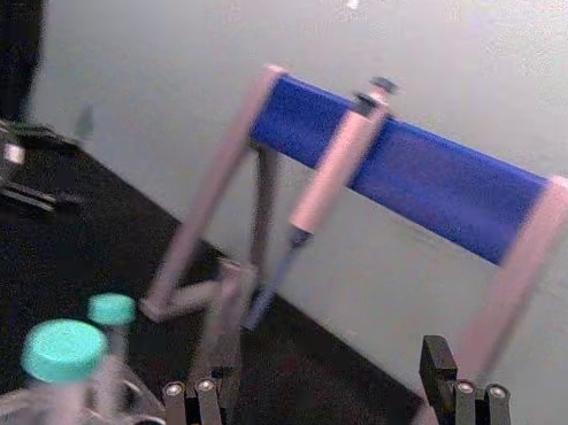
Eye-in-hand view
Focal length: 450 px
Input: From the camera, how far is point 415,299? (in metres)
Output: Roughly 0.482 m.
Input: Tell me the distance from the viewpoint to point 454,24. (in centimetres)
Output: Roughly 42.7 cm.
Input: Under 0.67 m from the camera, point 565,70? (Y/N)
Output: Y.
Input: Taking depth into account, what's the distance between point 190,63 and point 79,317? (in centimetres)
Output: Roughly 39.3 cm.
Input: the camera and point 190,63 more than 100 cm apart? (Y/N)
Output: N.
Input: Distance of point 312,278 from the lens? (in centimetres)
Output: Roughly 56.2 cm.
